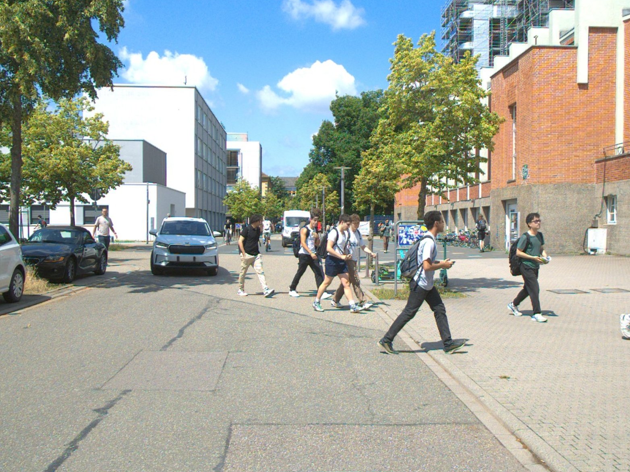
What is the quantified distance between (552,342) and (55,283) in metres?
11.9

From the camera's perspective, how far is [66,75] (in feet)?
48.3

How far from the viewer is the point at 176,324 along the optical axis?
33.3 feet

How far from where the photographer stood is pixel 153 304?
12.5 meters

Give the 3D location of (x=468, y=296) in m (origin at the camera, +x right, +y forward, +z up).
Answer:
(3.39, 14.35, -1.27)

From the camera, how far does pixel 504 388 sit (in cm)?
637

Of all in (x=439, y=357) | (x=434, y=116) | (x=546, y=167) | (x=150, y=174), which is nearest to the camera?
(x=439, y=357)

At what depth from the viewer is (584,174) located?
96.4 feet

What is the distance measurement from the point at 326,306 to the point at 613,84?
22.5 metres

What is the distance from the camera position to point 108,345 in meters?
8.41

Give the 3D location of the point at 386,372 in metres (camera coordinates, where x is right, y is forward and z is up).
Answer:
(0.79, 7.14, -1.43)

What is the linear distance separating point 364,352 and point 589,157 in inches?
972

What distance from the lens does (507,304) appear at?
12.9m

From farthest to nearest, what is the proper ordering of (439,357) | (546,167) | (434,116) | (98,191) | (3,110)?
(98,191), (546,167), (434,116), (3,110), (439,357)

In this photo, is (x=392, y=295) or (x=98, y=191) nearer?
(x=392, y=295)

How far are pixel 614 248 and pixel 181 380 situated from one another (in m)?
25.4

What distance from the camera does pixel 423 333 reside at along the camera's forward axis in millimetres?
9799

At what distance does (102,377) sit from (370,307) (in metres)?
6.75

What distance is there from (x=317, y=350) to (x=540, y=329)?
388 cm

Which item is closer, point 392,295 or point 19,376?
point 19,376

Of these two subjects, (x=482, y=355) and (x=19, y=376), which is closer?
(x=19, y=376)

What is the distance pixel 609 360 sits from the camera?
764cm

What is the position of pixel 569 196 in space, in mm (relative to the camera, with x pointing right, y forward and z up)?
(11499, 29381, 1674)
